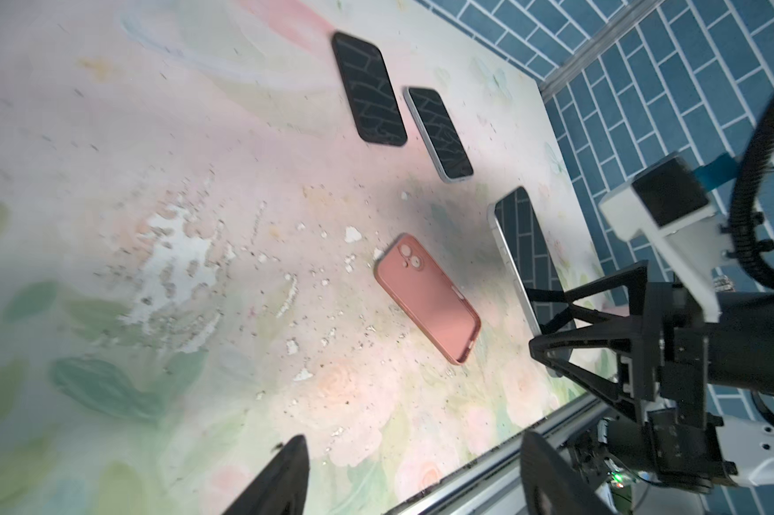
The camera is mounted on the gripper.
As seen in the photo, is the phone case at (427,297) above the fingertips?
yes
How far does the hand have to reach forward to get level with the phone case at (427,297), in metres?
roughly 0.242 metres
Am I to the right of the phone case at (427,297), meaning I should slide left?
no
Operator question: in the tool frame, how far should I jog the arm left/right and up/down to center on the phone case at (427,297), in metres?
right by 0.021 metres and down by 0.093 metres
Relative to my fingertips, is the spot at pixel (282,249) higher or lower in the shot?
higher
